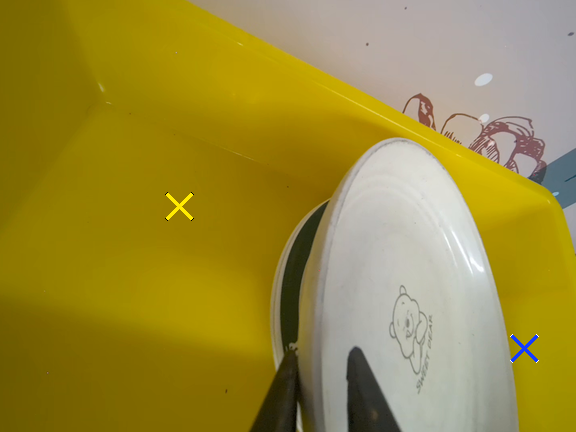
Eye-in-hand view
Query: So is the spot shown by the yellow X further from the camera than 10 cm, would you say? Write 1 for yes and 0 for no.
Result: 1
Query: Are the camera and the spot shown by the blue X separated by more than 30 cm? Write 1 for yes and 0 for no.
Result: 0
